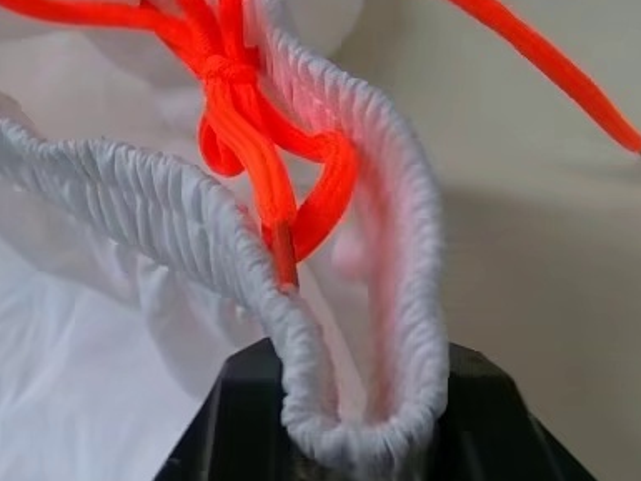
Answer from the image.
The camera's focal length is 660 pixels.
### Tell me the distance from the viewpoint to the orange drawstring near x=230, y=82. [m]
The depth is 0.104 meters.

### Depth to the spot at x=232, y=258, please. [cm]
8.2 centimeters.

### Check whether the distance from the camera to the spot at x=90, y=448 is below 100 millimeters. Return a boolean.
False

